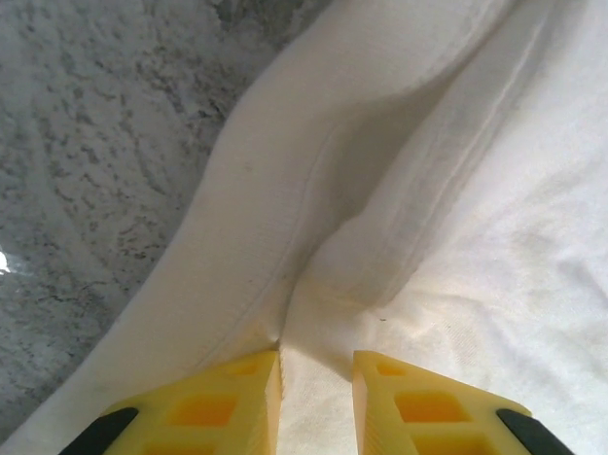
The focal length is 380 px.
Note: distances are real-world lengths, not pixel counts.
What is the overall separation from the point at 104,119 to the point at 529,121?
9.3cm

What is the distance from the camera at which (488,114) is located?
3.43 inches

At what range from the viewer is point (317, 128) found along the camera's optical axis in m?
0.076

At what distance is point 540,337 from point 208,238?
10.9 cm

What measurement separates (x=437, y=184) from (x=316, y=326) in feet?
0.147

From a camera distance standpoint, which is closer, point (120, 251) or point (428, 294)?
point (120, 251)

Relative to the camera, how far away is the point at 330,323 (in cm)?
9.4

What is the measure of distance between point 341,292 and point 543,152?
2.46 inches

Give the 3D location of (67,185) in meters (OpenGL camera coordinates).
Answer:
(-0.040, 0.007, -0.064)

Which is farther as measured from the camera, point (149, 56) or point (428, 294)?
point (428, 294)

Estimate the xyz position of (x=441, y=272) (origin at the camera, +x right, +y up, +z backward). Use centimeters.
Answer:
(3.7, -1.2, -10.1)

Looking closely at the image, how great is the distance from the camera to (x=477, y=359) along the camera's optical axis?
11.6cm

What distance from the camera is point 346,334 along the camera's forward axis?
96 mm

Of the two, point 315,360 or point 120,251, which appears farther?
point 315,360

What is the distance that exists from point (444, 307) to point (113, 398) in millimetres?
86

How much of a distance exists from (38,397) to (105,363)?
1.4cm

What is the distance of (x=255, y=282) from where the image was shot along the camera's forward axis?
0.084 meters

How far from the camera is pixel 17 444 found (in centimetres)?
8.0

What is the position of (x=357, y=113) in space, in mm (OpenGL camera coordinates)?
(11, 23, -78)

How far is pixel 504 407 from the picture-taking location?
6.3 cm

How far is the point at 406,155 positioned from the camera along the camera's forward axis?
0.086 metres
